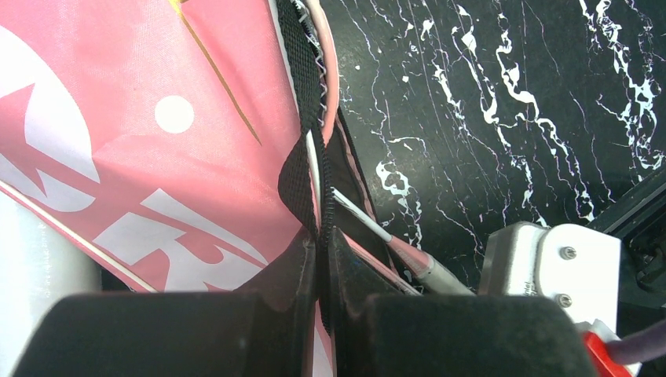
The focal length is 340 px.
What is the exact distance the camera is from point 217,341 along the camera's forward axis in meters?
0.03

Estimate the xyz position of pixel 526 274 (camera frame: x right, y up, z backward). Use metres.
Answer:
(0.083, -0.034, -0.141)

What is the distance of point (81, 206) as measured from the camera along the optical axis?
0.20 meters

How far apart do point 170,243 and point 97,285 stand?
0.354 ft

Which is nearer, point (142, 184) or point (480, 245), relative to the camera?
point (142, 184)

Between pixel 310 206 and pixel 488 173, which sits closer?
pixel 310 206

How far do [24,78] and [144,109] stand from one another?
63 millimetres

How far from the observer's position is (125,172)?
197mm

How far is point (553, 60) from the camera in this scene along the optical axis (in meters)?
0.36

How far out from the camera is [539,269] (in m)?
0.14

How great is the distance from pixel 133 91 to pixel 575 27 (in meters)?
0.43

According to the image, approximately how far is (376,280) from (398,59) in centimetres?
28.4

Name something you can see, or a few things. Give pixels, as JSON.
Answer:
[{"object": "racket shaft", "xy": [369, 224]}]

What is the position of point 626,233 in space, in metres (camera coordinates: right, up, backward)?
(0.363, -0.050, -0.407)

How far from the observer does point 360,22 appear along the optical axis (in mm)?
310

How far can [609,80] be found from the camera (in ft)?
1.25

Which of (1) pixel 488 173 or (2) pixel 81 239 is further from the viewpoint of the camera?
(1) pixel 488 173

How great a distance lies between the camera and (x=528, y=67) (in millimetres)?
356
